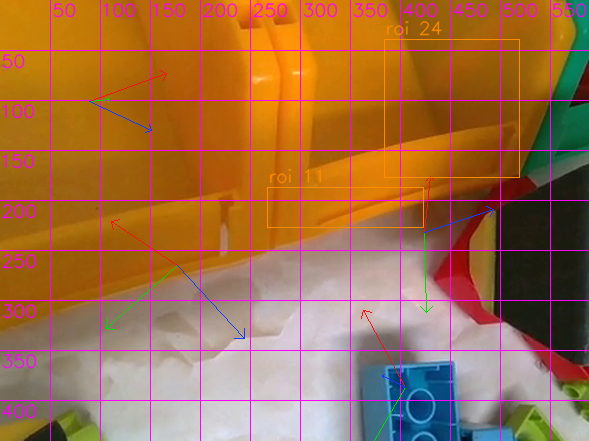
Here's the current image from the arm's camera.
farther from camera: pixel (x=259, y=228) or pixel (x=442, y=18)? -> Pixel (x=442, y=18)
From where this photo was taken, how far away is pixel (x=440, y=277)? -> 23.8 centimeters
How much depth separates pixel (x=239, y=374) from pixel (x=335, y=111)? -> 4.0 centimeters
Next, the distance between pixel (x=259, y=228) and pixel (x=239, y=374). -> 6.1 centimeters
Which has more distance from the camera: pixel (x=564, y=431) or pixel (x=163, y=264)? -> Pixel (x=564, y=431)
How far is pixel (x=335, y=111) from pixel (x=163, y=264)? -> 11.0 centimeters
